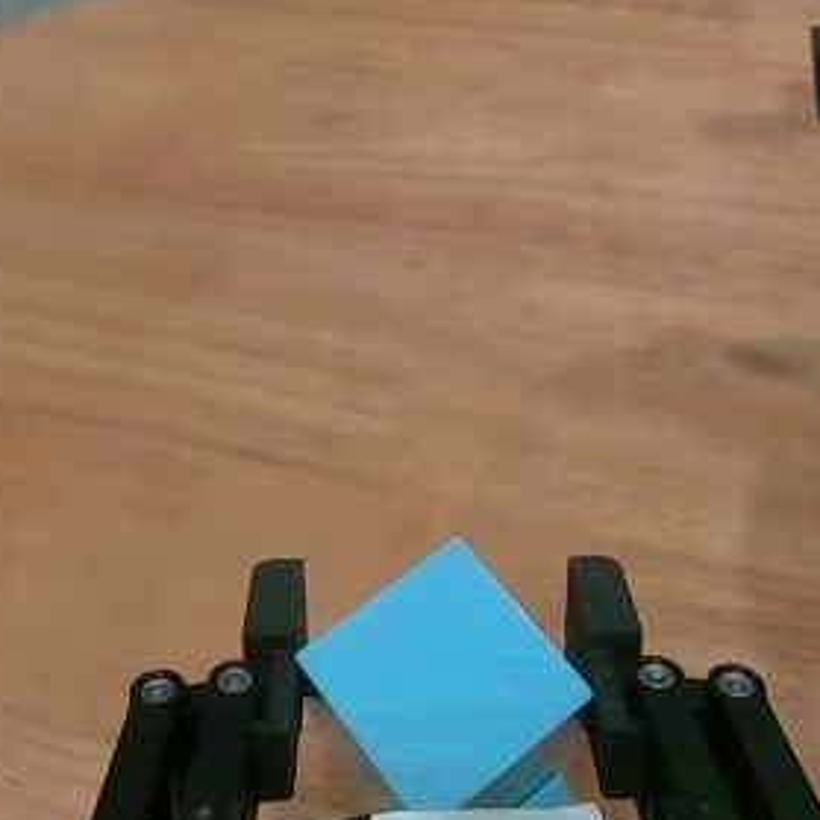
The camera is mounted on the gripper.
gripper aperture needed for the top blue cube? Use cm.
roughly 2.9 centimetres
